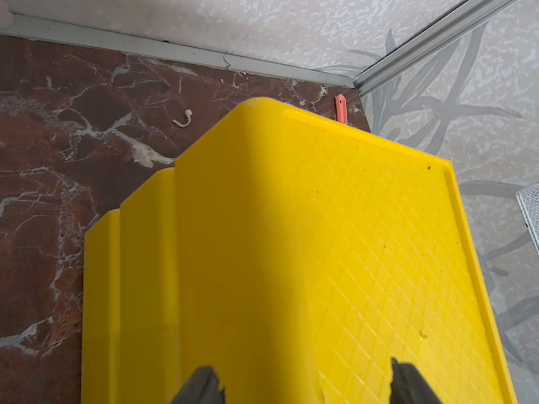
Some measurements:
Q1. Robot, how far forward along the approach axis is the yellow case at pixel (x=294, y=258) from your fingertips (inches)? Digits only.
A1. 1.5

